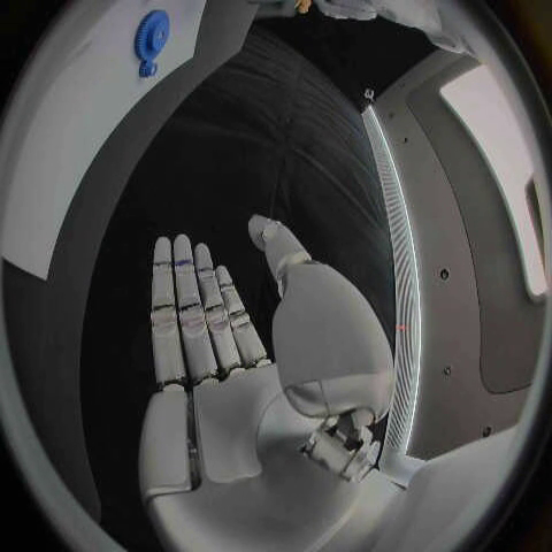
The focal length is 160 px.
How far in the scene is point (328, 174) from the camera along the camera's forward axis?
2.867ft

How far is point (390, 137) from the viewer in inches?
53.98

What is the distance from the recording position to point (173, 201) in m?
0.476

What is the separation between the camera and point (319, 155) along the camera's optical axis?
2.871 ft

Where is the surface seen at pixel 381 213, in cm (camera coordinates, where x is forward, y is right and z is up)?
(109.5, 93.2, 42.9)

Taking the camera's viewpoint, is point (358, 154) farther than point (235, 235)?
Yes

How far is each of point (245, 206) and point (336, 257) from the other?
0.504 metres

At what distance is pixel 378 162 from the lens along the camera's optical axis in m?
1.269

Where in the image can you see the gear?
[150, 36]

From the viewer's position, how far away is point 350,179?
97.2 centimetres

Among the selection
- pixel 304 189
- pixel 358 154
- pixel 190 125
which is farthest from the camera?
pixel 358 154

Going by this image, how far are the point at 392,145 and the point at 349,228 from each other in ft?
5.272

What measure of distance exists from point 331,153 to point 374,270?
0.728m

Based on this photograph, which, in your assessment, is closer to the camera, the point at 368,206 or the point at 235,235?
the point at 235,235

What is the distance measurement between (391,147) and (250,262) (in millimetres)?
2187

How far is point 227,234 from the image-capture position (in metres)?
0.568

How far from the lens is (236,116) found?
0.657 meters

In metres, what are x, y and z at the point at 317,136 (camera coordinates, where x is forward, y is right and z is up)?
(0.923, 0.333, 0.810)
